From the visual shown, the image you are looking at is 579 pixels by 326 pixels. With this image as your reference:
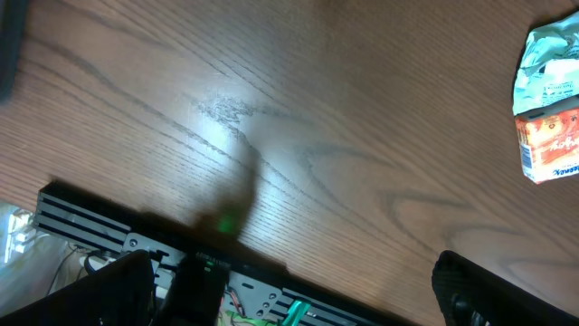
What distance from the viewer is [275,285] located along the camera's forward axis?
1.231 ft

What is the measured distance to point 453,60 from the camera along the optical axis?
0.273 metres

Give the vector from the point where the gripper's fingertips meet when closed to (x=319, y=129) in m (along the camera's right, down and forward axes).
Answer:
(0.030, -0.069, 0.209)

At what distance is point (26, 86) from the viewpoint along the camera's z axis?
285mm

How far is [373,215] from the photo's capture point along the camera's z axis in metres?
0.354

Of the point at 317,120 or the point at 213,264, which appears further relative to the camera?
the point at 213,264

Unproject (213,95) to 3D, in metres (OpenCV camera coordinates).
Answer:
(-0.077, -0.067, 0.289)

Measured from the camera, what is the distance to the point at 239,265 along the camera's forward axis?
370 millimetres

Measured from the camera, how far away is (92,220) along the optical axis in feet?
1.105

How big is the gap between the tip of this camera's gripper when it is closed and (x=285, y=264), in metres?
0.313

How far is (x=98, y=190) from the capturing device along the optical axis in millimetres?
339

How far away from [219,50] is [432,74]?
0.202 metres

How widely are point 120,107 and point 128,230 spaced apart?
0.473 feet

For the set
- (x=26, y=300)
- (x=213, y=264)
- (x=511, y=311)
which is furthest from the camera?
(x=26, y=300)

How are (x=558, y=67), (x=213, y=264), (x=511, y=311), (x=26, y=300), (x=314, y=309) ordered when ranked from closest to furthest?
(x=511, y=311), (x=558, y=67), (x=213, y=264), (x=314, y=309), (x=26, y=300)

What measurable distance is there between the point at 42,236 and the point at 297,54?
389 millimetres

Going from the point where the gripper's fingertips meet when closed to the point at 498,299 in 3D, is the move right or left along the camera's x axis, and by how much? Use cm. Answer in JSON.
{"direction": "right", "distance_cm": 4.8}

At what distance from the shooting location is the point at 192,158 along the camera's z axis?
1.051 feet

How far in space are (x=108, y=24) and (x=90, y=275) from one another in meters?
0.267

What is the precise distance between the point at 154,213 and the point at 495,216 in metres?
0.414

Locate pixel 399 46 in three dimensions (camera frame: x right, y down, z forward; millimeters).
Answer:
(99, -107, 268)

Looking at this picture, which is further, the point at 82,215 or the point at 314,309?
the point at 314,309

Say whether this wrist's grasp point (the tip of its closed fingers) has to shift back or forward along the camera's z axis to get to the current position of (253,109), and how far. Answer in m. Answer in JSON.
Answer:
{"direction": "forward", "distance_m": 0.200}

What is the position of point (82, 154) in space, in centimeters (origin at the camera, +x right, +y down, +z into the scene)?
(-22.8, -1.0, 31.8)

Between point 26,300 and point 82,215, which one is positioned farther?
point 26,300

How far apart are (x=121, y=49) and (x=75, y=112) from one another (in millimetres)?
87

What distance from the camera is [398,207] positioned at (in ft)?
1.143
